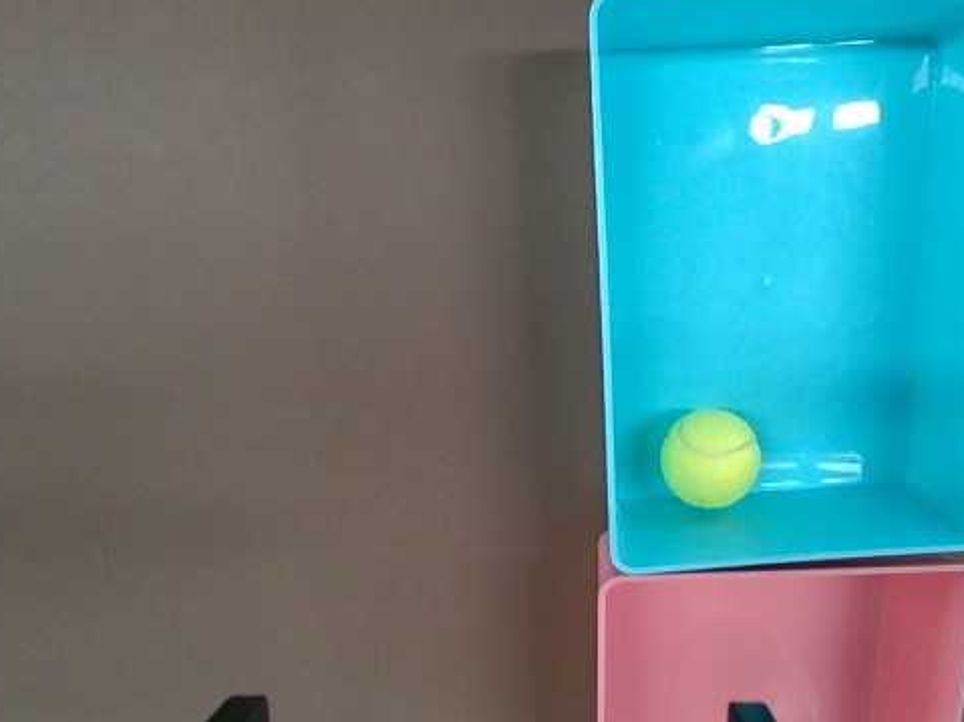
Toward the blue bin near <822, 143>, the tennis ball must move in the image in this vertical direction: up.
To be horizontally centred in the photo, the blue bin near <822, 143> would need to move left.
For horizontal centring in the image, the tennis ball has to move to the left.
